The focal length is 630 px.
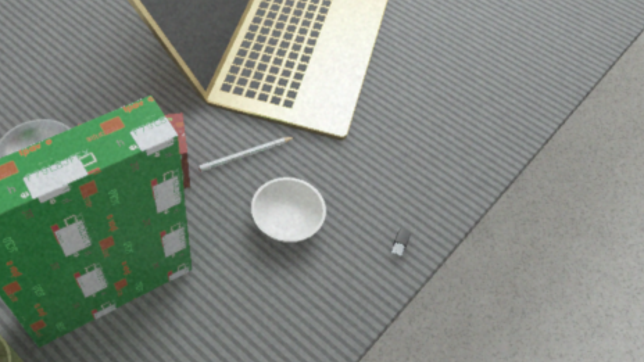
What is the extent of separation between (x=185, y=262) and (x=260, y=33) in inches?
16.56

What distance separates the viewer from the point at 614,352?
1.532m

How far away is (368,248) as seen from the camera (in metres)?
0.810

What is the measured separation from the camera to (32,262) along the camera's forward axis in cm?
54.8

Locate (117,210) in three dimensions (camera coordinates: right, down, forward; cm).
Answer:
(-19.2, 2.7, 56.7)

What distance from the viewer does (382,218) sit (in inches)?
33.01

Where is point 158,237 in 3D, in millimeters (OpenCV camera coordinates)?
(-174, 61, 652)

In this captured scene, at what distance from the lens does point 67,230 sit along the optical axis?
0.544m

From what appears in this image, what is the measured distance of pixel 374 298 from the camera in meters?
0.773

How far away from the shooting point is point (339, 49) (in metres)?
0.987

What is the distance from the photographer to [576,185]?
1793 millimetres

